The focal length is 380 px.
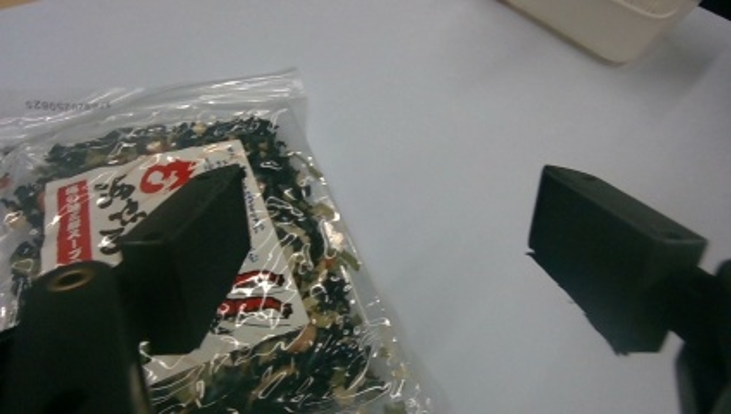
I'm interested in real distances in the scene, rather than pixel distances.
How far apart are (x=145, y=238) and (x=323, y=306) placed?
0.381 feet

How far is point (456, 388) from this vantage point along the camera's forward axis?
178 millimetres

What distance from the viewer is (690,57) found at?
38.6 centimetres

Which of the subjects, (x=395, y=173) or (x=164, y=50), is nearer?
(x=395, y=173)

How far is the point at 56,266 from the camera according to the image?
0.163 m

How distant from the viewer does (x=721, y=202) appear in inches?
10.74

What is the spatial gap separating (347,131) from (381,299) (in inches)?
4.79

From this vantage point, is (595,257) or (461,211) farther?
(461,211)

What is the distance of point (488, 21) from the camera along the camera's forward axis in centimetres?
37.4

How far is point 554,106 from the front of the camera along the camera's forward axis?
0.310 m

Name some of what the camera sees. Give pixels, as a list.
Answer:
- clear bag [269, 268]

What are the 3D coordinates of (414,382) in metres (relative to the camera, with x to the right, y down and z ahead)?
(0.022, 0.078, 0.167)

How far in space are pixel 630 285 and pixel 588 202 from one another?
1.9cm

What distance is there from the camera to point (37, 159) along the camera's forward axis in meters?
0.200

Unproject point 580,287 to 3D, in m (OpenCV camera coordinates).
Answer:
(0.050, 0.019, 0.087)

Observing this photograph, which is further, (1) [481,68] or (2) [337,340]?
(1) [481,68]

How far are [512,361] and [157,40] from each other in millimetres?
332

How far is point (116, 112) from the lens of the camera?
0.765ft
